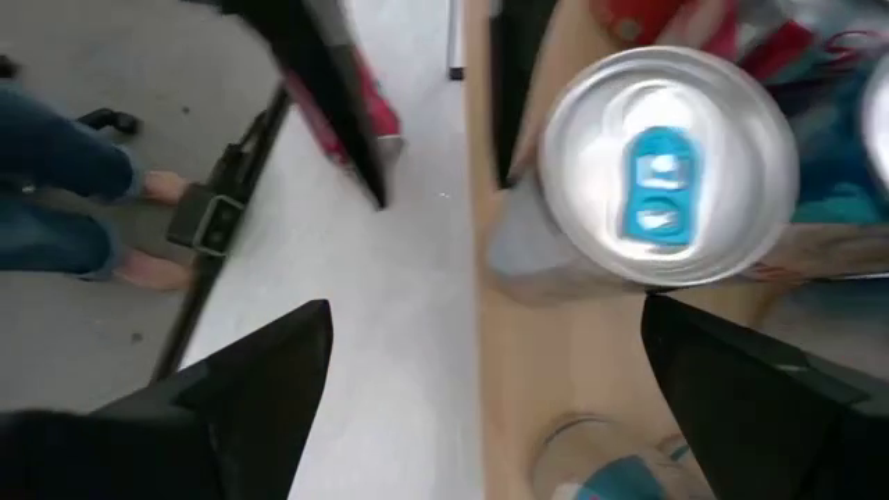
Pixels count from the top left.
Compute the distance along the gripper's forward axis from the finger tips to the blue can at pixel (841, 124). No need to be exact.
0.01 m
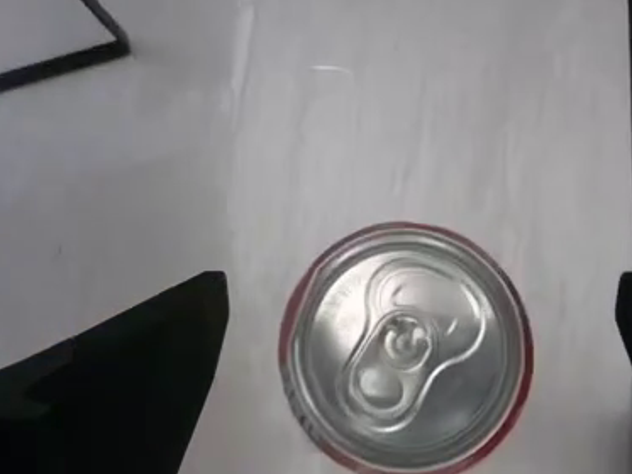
Compute the distance along the gripper's forward axis from the finger tips to the silver-and-red can at pixel (405, 337). No need to be exact.
0.11 m
